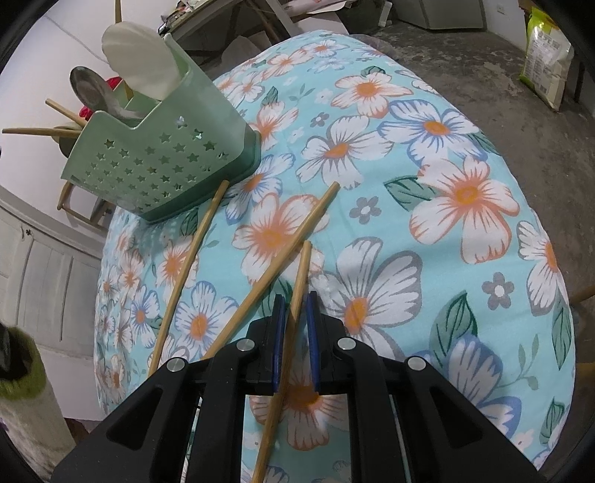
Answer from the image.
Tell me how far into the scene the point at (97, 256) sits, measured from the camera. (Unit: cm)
128.7 centimetres
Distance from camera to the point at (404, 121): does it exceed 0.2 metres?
No
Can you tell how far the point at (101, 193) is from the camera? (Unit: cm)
17.7 centimetres
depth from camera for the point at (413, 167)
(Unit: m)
0.117 metres
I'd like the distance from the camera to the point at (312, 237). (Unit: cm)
13.5 centimetres
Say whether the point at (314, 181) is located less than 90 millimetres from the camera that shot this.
No
